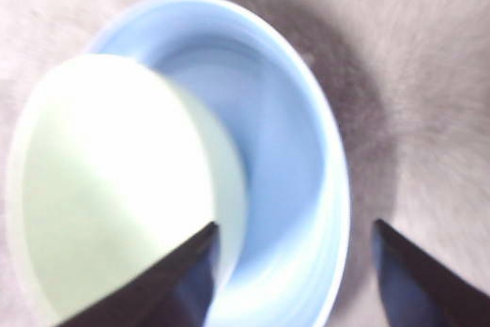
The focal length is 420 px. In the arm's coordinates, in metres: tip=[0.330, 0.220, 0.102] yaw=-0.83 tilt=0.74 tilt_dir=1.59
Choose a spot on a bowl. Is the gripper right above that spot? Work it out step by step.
Bowl: at (109, 192)
Going straight down, the gripper lands at: (386, 215)
Error right in the picture ~ -0.150 m
Error up in the picture ~ 0.006 m
Picture right, in the arm's axes = (cos(yaw), sin(yaw)) = (cos(-0.83), sin(-0.83)) = (0.675, -0.738)
Picture up, in the arm's axes = (-sin(yaw), cos(yaw)) = (0.738, 0.675)
Move = error right * picture right + error up * picture up = -0.150 * (0.675, -0.738) + 0.006 * (0.738, 0.675) = (-0.097, 0.115) m
Target = tip + move = (0.330, 0.220) + (-0.097, 0.115) = (0.233, 0.335) m
Length of the move = sqrt((-0.097)**2 + 0.115**2) = 0.150 m
Lined up (within 0.02 m)? 0.150 >= 0.02, so no
